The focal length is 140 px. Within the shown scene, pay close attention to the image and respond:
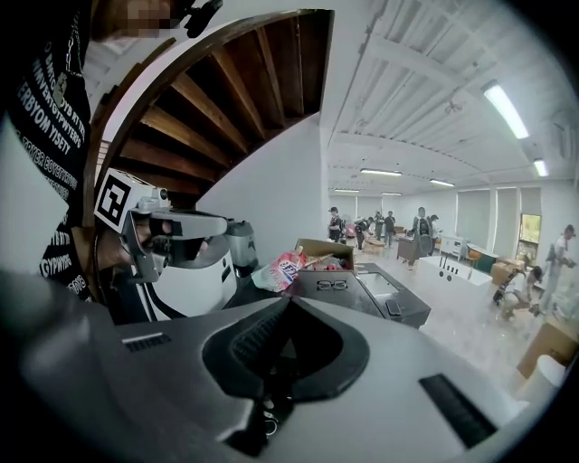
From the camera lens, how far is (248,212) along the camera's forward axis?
5.756ft

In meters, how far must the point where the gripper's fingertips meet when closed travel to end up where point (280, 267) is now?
0.517

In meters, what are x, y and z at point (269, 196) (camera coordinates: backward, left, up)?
(-1.718, 0.278, 0.441)

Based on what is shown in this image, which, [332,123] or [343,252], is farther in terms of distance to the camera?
[332,123]

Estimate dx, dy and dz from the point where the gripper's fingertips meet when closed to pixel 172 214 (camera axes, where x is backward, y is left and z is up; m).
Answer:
(-0.042, 0.150, 0.075)

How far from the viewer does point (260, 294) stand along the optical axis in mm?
575

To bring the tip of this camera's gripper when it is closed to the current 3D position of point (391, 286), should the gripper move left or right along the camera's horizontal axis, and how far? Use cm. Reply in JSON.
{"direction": "right", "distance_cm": 96.6}

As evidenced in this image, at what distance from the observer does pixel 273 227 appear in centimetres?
177.7

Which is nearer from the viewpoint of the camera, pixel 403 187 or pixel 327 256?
pixel 327 256

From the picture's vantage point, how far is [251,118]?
1077mm

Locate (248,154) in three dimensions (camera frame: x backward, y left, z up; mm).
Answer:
(-1585, 545, 988)

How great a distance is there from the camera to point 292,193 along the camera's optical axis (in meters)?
1.710

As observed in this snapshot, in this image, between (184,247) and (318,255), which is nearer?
(184,247)

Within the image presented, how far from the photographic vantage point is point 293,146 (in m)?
1.607

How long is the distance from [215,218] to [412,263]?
4.859 m

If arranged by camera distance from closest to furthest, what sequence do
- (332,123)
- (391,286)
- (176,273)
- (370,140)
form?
1. (176,273)
2. (391,286)
3. (332,123)
4. (370,140)

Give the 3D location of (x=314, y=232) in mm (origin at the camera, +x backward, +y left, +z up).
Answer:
(-1782, -309, -25)

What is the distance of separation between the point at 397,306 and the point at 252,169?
2047mm

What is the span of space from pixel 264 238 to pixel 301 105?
5.553ft

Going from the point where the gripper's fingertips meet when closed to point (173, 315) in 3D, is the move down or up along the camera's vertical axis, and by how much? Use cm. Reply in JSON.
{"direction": "down", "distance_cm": 34.0}

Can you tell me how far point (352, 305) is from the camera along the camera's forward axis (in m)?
0.478

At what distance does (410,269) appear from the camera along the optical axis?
301.8 cm

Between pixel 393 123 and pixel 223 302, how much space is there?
9.882 feet

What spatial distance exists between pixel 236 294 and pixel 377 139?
3.078m

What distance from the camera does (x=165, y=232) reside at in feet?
0.482

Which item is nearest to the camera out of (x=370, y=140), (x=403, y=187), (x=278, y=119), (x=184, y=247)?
(x=184, y=247)

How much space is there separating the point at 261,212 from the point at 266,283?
1298 millimetres
